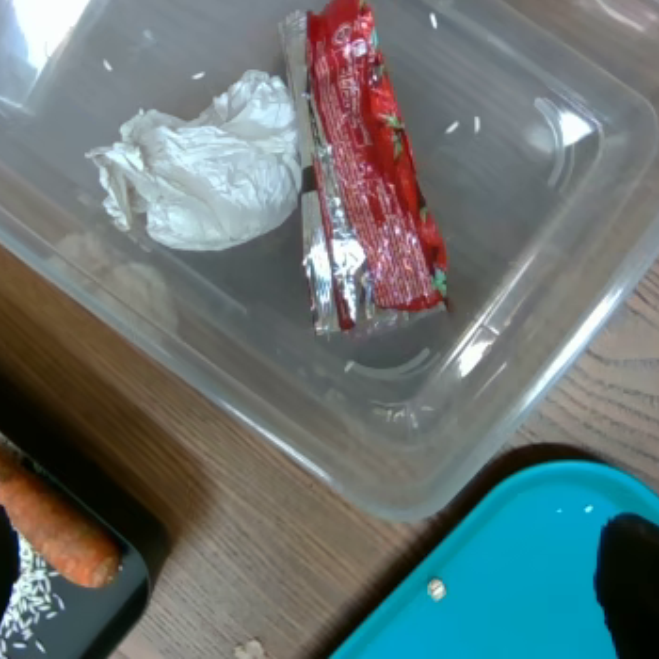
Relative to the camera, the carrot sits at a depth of 29 cm.
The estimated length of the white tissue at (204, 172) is 9 cm.
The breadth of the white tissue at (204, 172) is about 5 cm.
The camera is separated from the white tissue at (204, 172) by 25 cm.
